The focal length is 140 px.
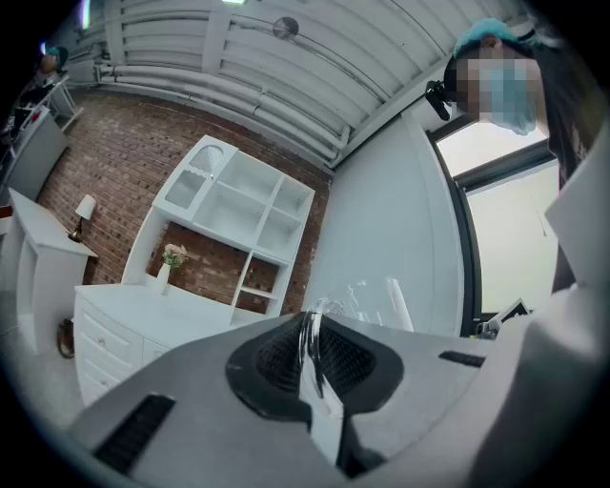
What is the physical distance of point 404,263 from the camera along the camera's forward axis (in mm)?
639

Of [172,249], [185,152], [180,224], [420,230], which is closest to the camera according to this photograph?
[420,230]

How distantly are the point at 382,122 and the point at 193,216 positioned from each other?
187.8cm

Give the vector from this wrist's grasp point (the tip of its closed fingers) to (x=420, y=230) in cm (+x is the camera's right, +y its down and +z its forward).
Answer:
(57.2, -11.5, 50.9)

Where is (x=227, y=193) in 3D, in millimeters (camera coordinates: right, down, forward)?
(-577, -360, 942)

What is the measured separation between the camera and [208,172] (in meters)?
0.796

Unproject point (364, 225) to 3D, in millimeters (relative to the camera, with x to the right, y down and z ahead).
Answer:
(425, -123, 1007)

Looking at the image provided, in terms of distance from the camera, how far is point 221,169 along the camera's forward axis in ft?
2.770

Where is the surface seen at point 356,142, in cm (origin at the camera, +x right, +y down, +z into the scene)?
(58.8, -116.9, 143.5)

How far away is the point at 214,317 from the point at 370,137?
229.9cm

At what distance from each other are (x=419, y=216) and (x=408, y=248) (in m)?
0.185

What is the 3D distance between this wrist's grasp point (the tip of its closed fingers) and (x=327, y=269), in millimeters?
1101

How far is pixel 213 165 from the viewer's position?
82.9 cm

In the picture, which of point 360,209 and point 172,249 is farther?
point 360,209

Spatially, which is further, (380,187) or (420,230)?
(380,187)

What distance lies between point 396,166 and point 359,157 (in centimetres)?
66.1

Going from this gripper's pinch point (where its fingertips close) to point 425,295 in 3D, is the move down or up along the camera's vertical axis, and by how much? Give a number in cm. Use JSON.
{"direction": "down", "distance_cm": 17.3}

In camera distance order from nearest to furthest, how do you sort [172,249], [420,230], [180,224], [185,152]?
1. [420,230]
2. [172,249]
3. [180,224]
4. [185,152]

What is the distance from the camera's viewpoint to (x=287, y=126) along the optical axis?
1241mm

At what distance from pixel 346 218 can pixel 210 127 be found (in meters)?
1.759

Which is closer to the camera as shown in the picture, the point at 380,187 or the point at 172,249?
the point at 172,249

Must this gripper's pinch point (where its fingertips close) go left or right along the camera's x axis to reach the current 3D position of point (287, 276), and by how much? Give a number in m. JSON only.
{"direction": "left", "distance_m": 0.139}

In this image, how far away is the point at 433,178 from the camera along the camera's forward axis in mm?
617

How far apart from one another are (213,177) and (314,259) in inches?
43.40

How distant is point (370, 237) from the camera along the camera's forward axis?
3.009ft

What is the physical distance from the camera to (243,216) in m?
1.114

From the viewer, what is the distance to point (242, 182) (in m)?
1.145
